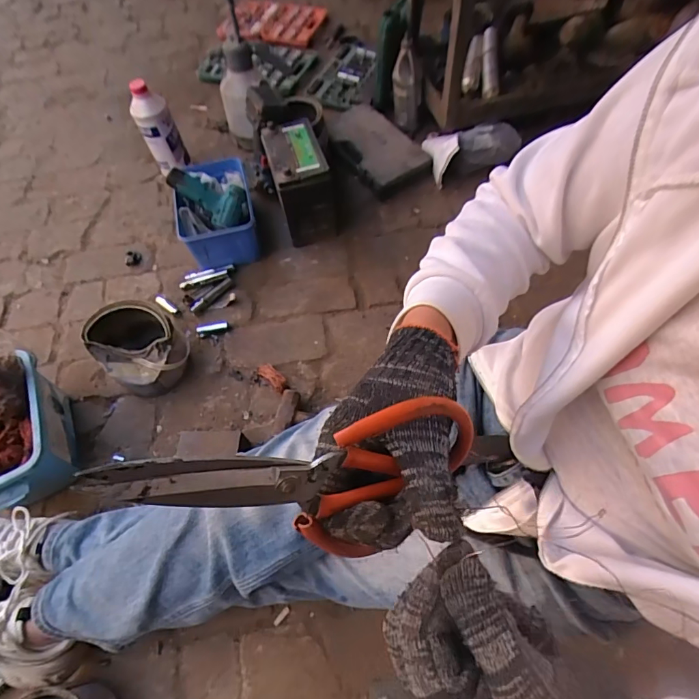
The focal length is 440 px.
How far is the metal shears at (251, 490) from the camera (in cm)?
21.3
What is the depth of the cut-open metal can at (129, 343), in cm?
88.1
